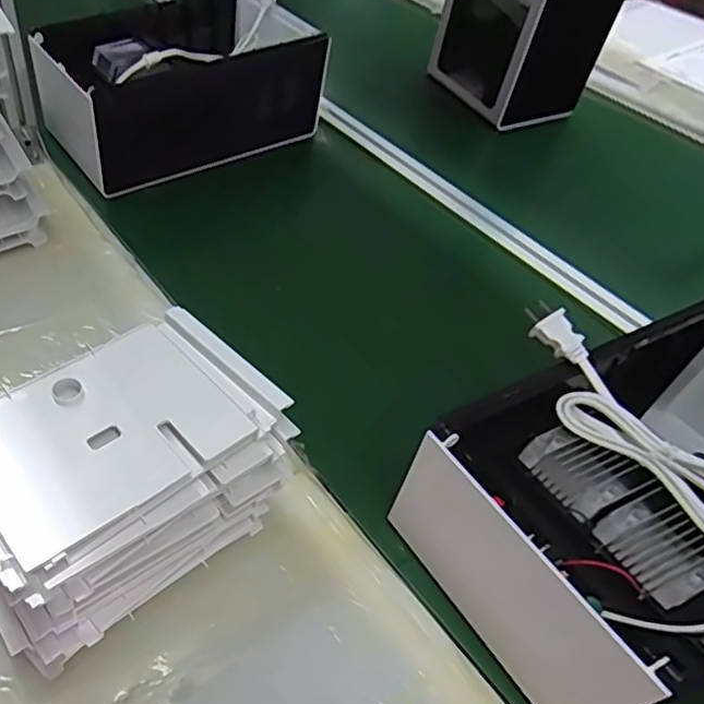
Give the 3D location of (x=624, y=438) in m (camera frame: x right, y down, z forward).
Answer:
(0.184, 0.067, 0.506)

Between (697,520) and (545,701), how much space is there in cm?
16.0

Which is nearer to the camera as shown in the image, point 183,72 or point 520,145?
point 183,72

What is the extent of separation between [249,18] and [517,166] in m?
0.483

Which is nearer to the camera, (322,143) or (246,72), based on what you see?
(246,72)

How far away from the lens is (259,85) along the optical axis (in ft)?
2.904

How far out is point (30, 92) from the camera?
806 millimetres

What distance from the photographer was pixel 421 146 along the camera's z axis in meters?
1.223

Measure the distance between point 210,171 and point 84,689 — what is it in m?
0.690

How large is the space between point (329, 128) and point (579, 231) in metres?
0.438

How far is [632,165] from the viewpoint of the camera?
1104 millimetres

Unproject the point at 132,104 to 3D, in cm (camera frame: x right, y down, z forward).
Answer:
(-28.3, -30.7, 79.1)

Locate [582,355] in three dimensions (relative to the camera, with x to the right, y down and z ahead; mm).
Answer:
(161, 8, 531)

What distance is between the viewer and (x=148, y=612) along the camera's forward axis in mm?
439

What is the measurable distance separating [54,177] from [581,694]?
0.793 meters

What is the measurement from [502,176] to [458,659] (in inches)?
33.95

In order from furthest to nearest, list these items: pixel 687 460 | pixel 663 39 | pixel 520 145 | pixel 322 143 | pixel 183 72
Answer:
pixel 663 39
pixel 520 145
pixel 322 143
pixel 183 72
pixel 687 460

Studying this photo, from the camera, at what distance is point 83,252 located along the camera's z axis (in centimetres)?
70.3

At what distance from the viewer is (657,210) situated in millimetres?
1098

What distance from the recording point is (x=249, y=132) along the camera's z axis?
3.005 feet

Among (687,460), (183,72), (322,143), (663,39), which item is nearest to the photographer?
(687,460)

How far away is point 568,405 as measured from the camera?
51.8cm
